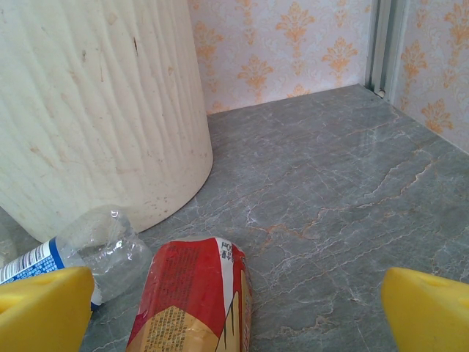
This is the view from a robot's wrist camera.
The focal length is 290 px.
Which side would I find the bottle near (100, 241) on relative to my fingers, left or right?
left

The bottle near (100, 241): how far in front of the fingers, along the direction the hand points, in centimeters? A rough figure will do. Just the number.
8

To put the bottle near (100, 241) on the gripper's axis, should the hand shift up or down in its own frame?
down

